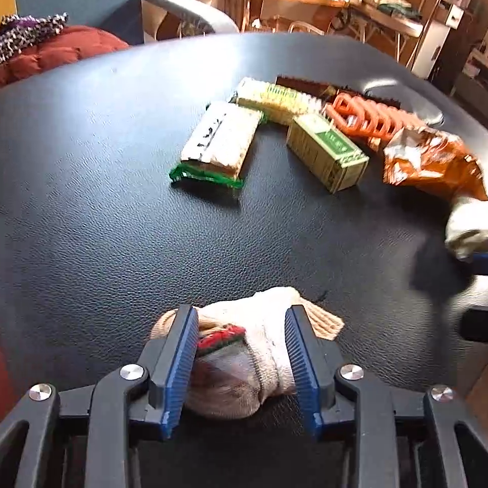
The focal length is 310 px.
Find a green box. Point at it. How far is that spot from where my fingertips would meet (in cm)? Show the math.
Where the fingertips would meet: pixel (240, 311), depth ≈ 13.1 cm
Green box: pixel (324, 148), depth ≈ 23.7 cm
Ahead = object depth - fingertip depth = 23.7 - 13.1 = 10.6 cm
Right of the fingertips ≈ 6.7 cm
Down from the fingertips ≈ -10.1 cm
Straight-line distance = √(ahead² + right² + down²) = √(10.6² + 6.7² + (-10.1)²) = 16.1 cm
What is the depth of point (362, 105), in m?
0.287
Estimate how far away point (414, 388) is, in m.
0.157
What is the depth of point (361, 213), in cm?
23.9
